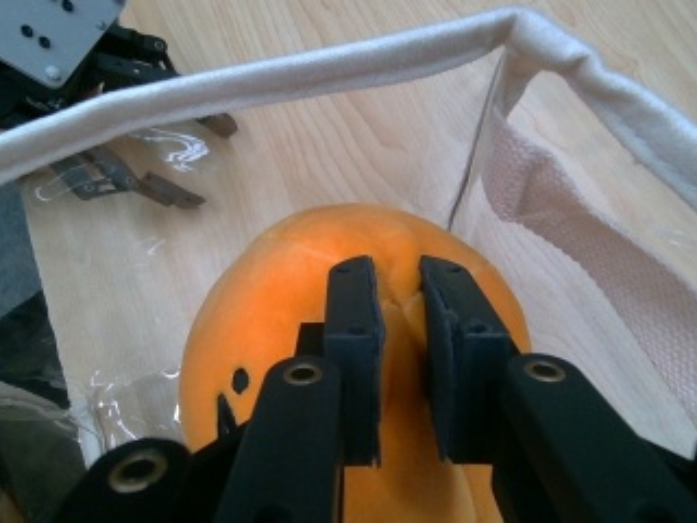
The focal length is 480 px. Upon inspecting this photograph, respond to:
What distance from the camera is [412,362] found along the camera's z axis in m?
0.10

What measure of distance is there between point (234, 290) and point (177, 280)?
0.18 meters

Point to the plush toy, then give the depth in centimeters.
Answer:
(264, 284), 12.9 centimeters

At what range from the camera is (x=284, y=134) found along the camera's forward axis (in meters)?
0.33

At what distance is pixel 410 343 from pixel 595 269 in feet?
0.25

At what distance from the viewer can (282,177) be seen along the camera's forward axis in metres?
0.32

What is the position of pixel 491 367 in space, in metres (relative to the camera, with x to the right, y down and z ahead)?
(0.023, 0.017, 0.076)

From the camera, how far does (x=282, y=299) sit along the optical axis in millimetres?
122

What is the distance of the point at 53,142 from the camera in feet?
0.33

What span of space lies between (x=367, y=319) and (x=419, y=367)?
0.02 metres

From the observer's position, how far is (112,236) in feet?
1.04

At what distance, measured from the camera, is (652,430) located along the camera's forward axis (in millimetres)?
256

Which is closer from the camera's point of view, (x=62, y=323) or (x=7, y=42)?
(x=7, y=42)

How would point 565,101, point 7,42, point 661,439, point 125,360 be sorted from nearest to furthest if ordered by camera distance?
point 7,42 → point 661,439 → point 125,360 → point 565,101

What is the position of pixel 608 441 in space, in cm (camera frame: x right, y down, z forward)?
(3.1, 2.1, 5.5)

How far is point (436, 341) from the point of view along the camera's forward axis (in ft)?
0.29

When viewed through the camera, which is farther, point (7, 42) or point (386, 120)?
point (386, 120)

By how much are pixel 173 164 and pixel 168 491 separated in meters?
0.31
